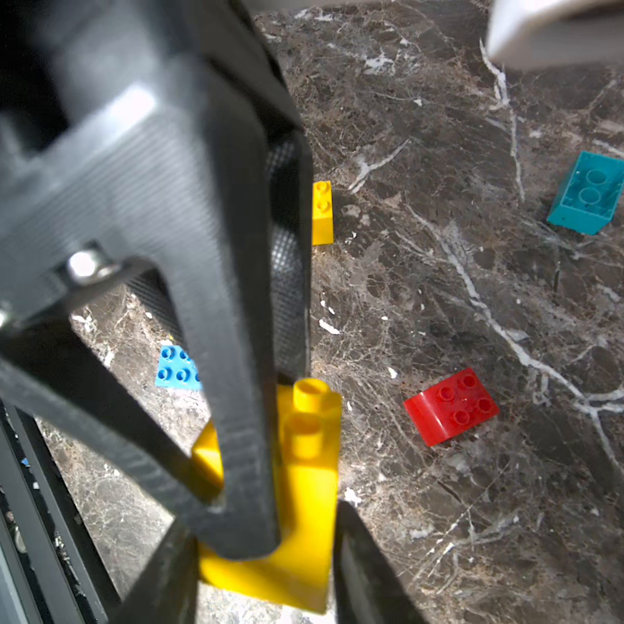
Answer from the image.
Setting something down next to the red lego brick seen at (454, 406) but not between the blue brick seen at (583, 211) and the red lego brick seen at (454, 406), which side of the red lego brick seen at (454, 406) should it go, right or left?
(A) right
(B) left
Answer:
B
From the camera's angle, does the blue brick seen at (583, 211) head right if it's pushed away from the yellow lego brick seen at (284, 577)?
(A) yes
(B) no
Answer:
A
Turn this picture upside down. Is the red lego brick seen at (454, 406) then on the right or left of the yellow lego brick seen at (284, 577)?
(A) left
(B) right
Answer:
A
If this photo were turned upside down, which would then appear lower in it: the blue brick seen at (583, 211) or the yellow lego brick seen at (284, 577)?
(A) the blue brick
(B) the yellow lego brick
Answer:
A
If the yellow lego brick seen at (284, 577) were picked up and set down right beside the red lego brick seen at (454, 406), would it have moved mostly toward the camera or away from the camera?
(A) toward the camera
(B) away from the camera
Answer:
B
